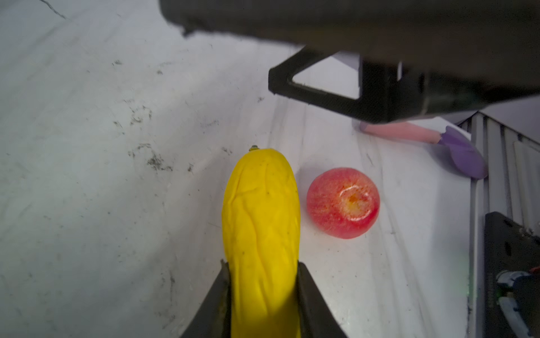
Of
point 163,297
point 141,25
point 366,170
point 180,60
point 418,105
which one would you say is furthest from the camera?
point 141,25

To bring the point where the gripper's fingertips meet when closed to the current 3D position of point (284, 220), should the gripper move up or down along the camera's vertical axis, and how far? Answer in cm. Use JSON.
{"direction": "up", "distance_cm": 2.8}

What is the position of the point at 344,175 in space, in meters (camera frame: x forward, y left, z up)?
(0.162, -0.068, -0.007)

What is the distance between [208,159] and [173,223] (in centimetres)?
7.1

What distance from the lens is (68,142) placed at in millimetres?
196

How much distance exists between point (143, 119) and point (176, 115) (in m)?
0.036

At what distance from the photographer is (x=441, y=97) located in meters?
0.070

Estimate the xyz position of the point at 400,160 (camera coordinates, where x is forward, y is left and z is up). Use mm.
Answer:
(261, -186, 8)

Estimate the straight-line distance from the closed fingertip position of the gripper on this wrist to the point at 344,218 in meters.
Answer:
0.087

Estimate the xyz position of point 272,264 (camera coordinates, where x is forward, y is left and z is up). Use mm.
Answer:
(77, -3, -37)

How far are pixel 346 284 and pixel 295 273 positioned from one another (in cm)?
12.4

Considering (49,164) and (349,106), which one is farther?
(49,164)

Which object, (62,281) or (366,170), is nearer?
(62,281)

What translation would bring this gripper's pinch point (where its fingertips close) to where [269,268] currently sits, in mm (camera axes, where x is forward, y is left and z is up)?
(-18, -2, 13)

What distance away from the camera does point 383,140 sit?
273 mm

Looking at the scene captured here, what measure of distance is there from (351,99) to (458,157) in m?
0.246

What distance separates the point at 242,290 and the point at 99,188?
18.2cm

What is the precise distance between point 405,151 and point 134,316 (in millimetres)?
345

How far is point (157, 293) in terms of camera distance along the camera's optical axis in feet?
0.485

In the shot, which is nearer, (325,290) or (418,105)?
(418,105)

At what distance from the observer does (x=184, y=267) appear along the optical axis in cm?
15.9

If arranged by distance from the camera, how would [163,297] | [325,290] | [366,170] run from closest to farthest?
[163,297] → [325,290] → [366,170]

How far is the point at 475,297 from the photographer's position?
0.613 ft

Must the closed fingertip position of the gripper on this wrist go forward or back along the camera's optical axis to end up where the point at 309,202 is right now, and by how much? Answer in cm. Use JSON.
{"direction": "forward", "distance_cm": 8.3}

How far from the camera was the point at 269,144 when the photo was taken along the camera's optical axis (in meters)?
0.237

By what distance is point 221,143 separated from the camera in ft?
0.742

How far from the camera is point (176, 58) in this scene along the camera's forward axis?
0.288m
